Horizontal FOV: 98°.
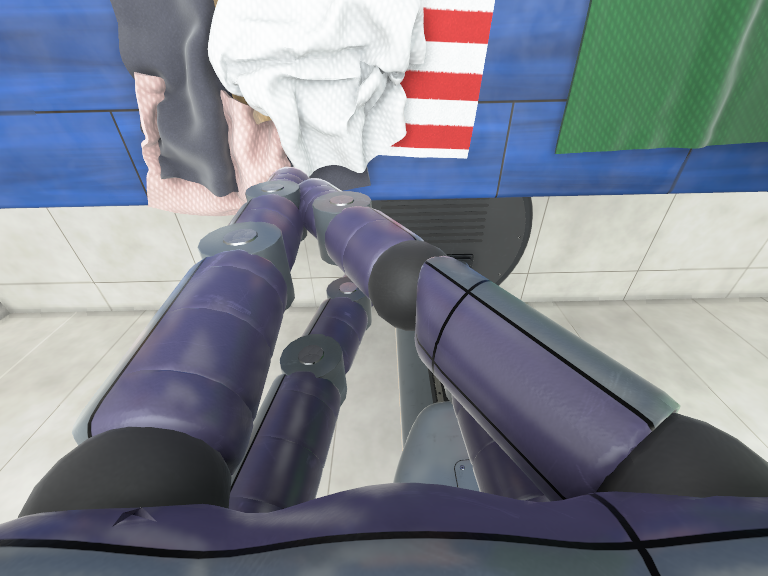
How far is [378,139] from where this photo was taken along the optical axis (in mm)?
380

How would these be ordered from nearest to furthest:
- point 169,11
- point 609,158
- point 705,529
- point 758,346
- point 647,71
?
point 705,529, point 169,11, point 647,71, point 609,158, point 758,346

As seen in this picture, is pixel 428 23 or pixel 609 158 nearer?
pixel 428 23

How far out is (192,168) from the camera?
1.273ft

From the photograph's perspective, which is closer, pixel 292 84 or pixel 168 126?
pixel 292 84

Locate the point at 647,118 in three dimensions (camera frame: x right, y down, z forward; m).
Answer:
(0.292, -0.188, 0.369)

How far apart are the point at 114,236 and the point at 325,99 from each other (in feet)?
4.390

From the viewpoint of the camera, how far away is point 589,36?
1.068 ft

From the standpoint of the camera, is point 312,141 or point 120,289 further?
point 120,289

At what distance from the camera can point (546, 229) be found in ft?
4.136

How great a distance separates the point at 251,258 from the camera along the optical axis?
0.259 feet

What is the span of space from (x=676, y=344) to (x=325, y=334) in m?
1.585

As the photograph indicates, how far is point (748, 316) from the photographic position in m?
1.356

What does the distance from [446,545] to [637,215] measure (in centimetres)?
155.1

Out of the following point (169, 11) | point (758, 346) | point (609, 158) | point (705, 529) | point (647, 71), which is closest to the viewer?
point (705, 529)

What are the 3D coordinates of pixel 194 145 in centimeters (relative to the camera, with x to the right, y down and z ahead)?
(-20.0, -15.0, 35.1)

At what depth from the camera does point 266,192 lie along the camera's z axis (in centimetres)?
11.8

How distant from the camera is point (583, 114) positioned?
36.6 centimetres

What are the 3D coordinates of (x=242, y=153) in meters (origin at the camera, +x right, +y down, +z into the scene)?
(-0.151, -0.144, 0.356)

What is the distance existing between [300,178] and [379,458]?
926 millimetres

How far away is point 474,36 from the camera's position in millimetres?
328

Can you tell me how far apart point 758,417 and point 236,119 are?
1526 mm

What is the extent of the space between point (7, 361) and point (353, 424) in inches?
52.37
